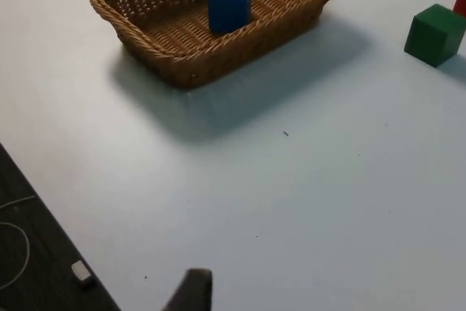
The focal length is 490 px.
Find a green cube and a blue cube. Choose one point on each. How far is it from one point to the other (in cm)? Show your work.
Green cube: at (436, 33), depth ≈ 60.5 cm
Blue cube: at (229, 1), depth ≈ 61.9 cm
Difference in the image plane ≈ 25.4 cm
Depth difference = 61.9 - 60.5 = 1.4 cm
Distance = sqrt(difference in the image plane^2 + depth difference^2) = sqrt(25.4^2 + 1.4^2) = 25.4 cm
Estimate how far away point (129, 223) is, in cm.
46.6
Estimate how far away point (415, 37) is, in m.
0.63
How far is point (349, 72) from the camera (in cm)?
62.2
